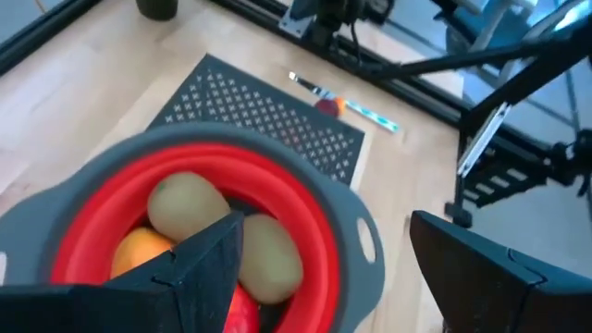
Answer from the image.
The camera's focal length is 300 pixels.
(1) How far does the spot at pixel (x=118, y=20) lie from the point of view of this shot (mm)?
Solution: 504 millimetres.
(2) How far does the spot at pixel (x=535, y=278) lie from the point of view of this shot (mm)?
Solution: 60 millimetres.
(3) How far does the bowl near (x=347, y=244) lie from the point of view of this shot (mm)?
Solution: 216 millimetres.
